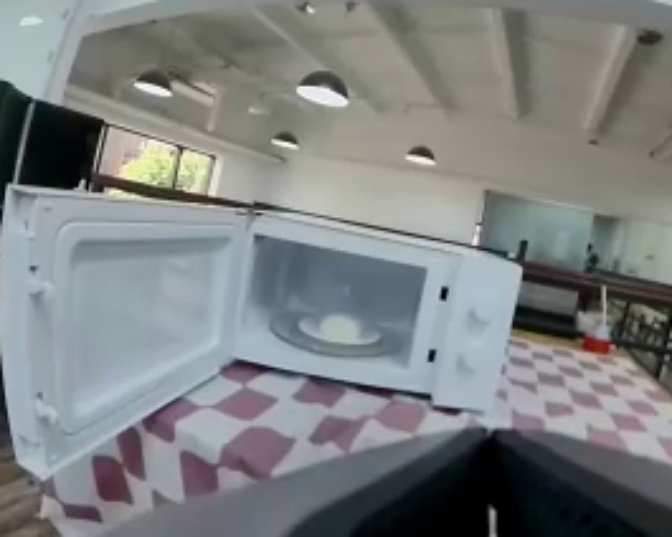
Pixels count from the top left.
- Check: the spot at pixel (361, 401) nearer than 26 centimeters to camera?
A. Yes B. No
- B
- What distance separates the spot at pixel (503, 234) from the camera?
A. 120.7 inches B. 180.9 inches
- B
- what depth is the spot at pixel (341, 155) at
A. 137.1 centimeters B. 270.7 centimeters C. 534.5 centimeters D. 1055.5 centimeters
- C
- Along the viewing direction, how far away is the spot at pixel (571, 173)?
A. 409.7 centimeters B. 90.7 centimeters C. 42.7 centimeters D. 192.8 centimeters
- A
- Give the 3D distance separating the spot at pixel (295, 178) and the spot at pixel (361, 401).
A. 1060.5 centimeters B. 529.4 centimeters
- B
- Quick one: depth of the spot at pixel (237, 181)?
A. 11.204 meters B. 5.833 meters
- B
